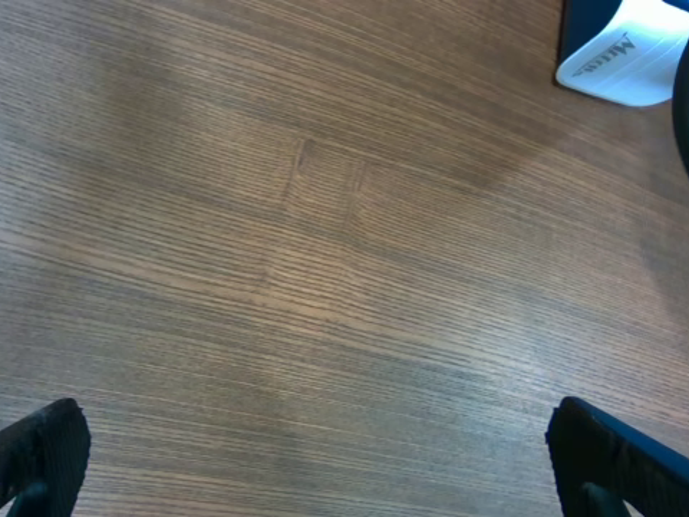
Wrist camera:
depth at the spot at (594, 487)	8 centimetres.
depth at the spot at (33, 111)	21 centimetres.
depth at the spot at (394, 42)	28 centimetres.
